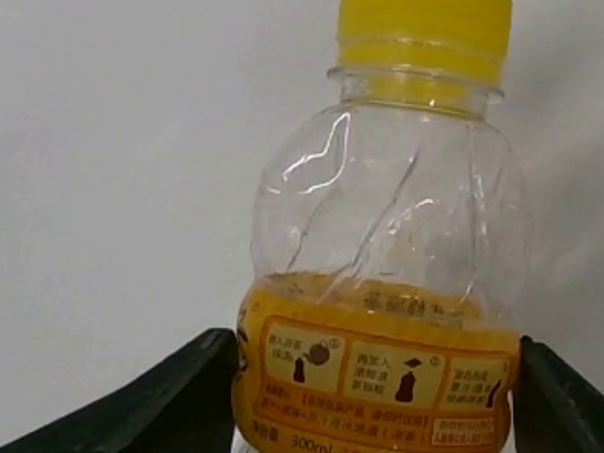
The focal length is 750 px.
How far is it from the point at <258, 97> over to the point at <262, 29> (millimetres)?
approx 21 millimetres
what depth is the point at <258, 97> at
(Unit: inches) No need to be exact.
10 inches from the camera.
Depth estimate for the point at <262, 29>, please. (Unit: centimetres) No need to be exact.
Roughly 24 centimetres from the viewpoint.
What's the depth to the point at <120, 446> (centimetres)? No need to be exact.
9 centimetres from the camera.
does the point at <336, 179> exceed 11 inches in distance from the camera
no
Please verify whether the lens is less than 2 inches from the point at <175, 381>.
no
